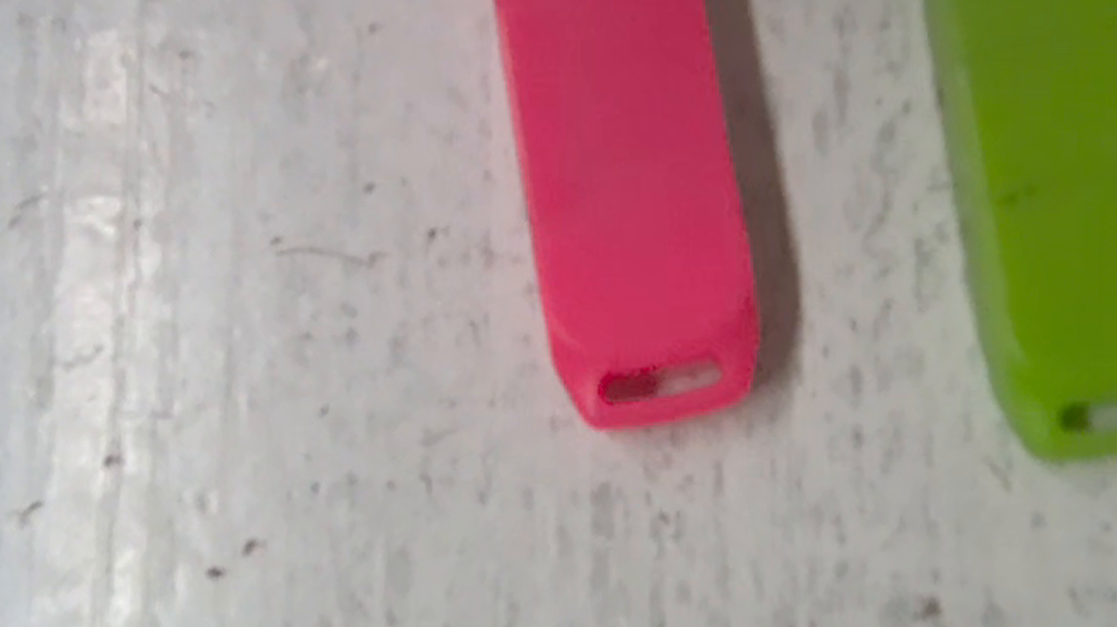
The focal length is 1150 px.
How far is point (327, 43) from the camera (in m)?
0.108
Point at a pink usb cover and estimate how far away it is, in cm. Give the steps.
Location: (605, 36)
Endpoints: (511, 103), (714, 66)
Apparent size = sqrt((714 - 511)^2 + (103 - 66)^2) = 206 px
True size ≈ 1.7 cm
Depth = focal length * true size / apparent size = 1150 * 1.7 / 206 = 9.5 cm
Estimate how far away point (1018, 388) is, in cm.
9.3
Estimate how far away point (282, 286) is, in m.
0.105
